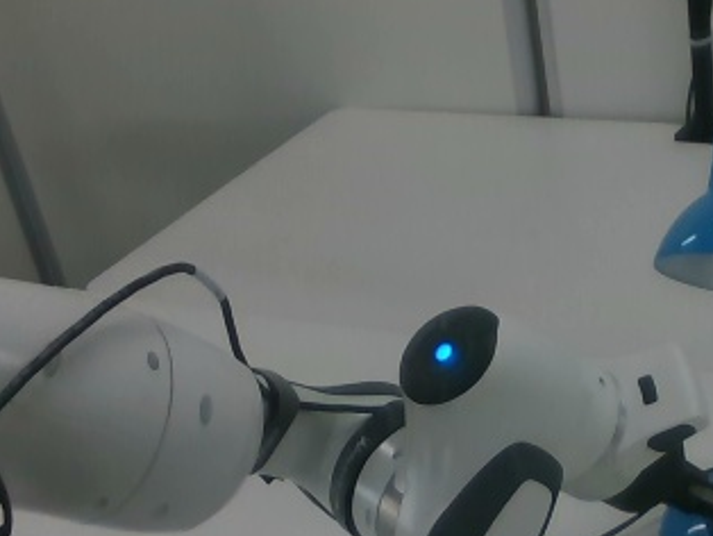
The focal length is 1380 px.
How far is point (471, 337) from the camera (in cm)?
81.8
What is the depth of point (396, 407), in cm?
90.8
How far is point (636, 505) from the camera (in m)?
0.964
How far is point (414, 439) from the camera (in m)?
0.832
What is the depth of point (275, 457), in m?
0.861
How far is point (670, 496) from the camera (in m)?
0.970
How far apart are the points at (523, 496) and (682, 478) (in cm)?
17.2
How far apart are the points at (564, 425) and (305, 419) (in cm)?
16.3
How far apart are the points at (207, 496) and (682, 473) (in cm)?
38.7
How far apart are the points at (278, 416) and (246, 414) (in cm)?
15.5
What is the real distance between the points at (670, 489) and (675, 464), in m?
0.018
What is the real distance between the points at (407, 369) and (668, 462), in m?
0.217
